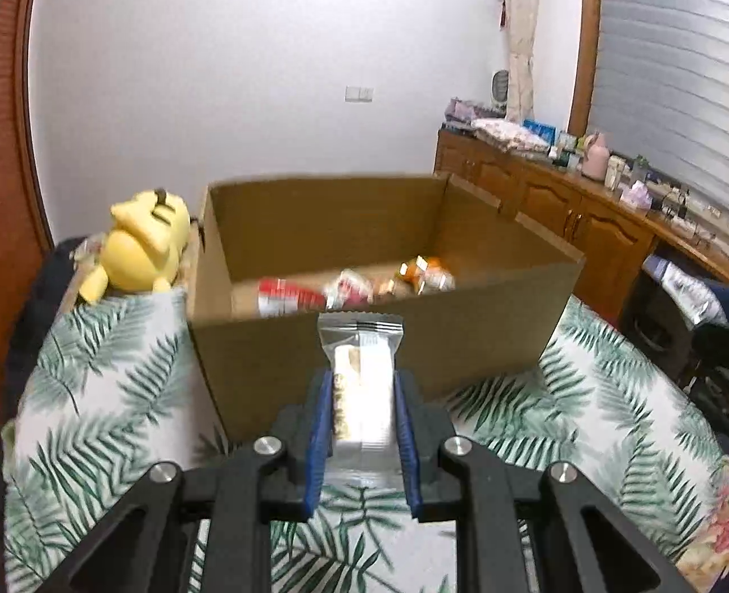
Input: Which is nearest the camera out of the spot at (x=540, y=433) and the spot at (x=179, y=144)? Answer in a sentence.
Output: The spot at (x=540, y=433) is the nearer one.
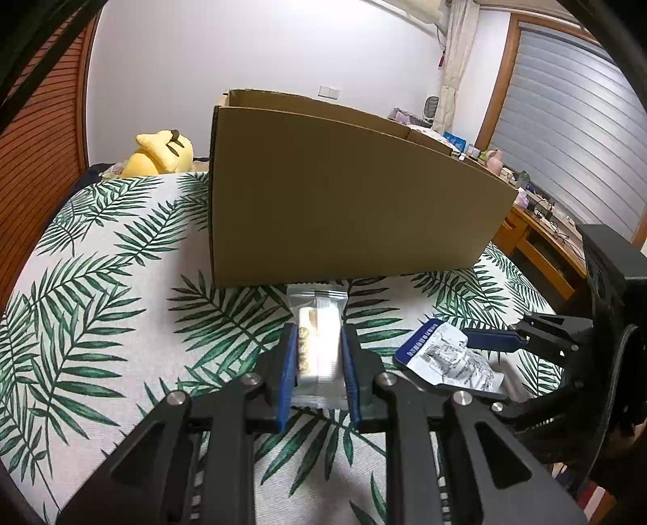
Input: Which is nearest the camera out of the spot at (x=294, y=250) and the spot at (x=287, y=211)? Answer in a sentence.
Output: The spot at (x=287, y=211) is the nearer one.
